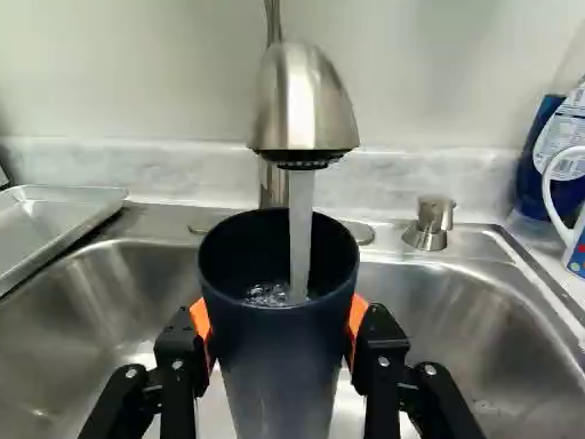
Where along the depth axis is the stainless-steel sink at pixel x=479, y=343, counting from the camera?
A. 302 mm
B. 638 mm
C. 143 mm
A. 302 mm
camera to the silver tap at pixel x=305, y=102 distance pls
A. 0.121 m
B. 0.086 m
A. 0.121 m
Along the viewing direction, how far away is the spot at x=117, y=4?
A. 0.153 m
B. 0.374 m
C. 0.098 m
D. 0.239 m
B. 0.374 m
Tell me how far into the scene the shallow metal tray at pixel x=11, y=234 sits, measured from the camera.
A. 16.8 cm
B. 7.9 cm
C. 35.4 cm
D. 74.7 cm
C. 35.4 cm
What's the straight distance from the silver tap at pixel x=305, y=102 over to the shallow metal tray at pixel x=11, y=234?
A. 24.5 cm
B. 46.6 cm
B. 46.6 cm
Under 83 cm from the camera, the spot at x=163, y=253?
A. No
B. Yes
B. Yes
